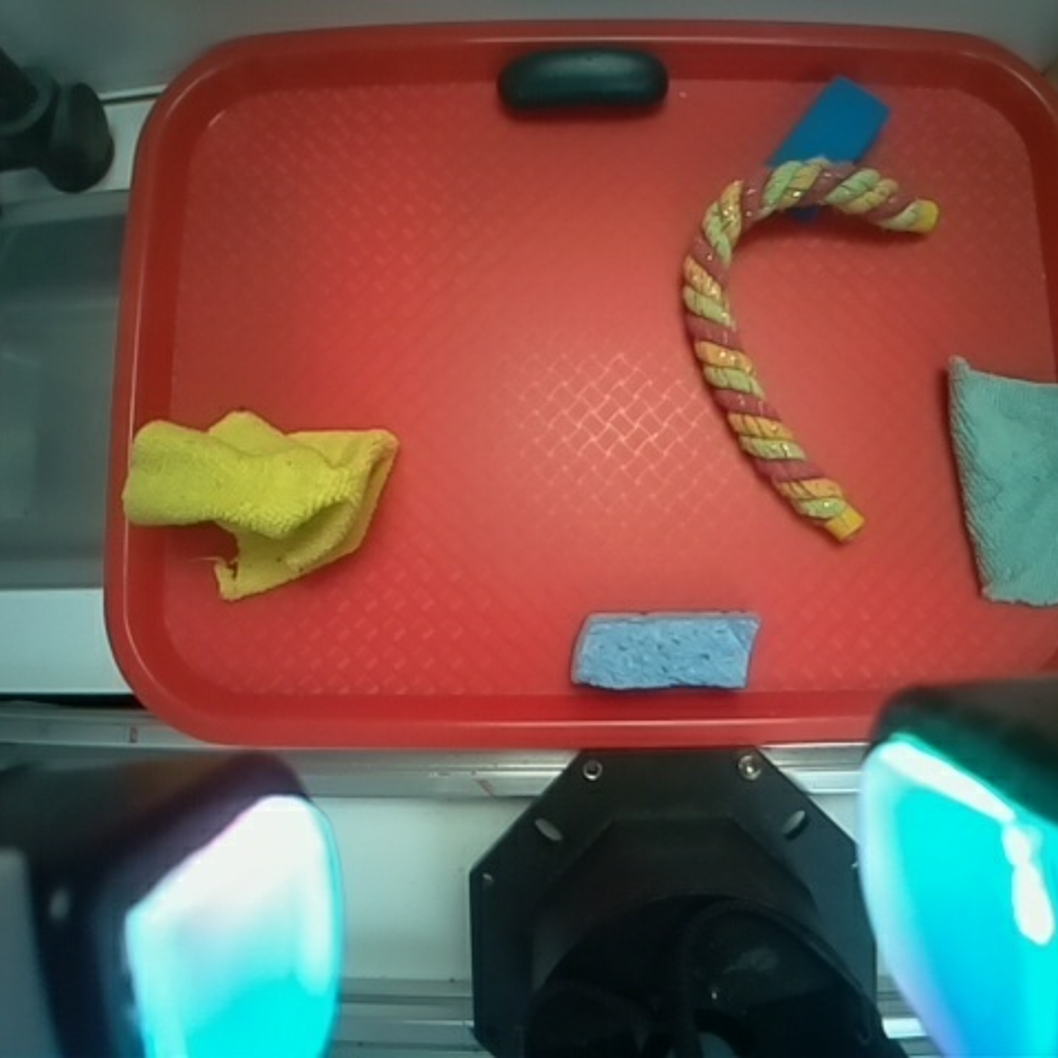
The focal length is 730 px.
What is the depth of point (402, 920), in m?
0.297
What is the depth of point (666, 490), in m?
0.315
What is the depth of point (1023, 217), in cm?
33.3
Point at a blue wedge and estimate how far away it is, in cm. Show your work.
Position in the image: (832, 126)
Opposite edges: (803, 114), (860, 160)
Size in the image = √((860 − 803)² + (160 − 114)²) = 73 px
Real size ≈ 3.4 cm
Depth = focal length × real size / size in the image = 730 × 3.4 / 73 = 34.0 cm
